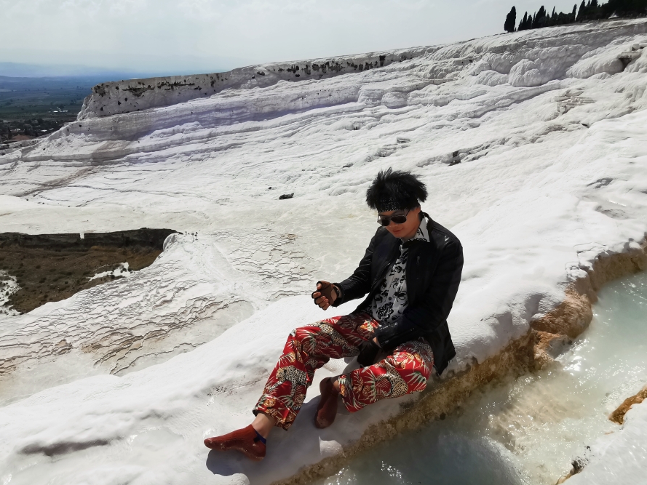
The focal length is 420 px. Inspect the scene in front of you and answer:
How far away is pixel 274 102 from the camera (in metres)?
20.1

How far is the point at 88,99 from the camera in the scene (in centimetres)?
2224

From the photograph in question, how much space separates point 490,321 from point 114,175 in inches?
677

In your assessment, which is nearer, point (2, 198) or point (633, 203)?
point (633, 203)

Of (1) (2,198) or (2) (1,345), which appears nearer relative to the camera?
(2) (1,345)

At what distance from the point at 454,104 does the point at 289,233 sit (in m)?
11.3

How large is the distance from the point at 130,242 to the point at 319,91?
516 inches

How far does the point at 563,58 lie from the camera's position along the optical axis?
18277 millimetres

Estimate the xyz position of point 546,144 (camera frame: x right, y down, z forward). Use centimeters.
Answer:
(565, -250, 1113)

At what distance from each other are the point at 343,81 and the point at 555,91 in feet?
32.0

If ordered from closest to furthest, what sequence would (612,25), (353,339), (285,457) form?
(285,457)
(353,339)
(612,25)

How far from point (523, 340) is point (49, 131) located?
65.9 meters

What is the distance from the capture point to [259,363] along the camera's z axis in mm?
3207

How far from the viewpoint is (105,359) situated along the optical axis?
582 centimetres

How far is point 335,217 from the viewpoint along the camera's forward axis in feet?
32.4

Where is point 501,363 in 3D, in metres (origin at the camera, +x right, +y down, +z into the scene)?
(1.38, 0.95, 3.36)

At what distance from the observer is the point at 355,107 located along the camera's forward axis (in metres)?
18.7

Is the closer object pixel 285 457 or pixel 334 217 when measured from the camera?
pixel 285 457

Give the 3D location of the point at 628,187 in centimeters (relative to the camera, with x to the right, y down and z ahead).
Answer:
(404, -72, 589)

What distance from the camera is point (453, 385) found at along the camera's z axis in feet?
10.1

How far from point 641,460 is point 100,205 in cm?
1483

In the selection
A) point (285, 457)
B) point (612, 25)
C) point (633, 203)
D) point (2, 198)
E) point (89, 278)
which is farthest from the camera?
point (612, 25)

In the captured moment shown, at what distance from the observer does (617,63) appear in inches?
629
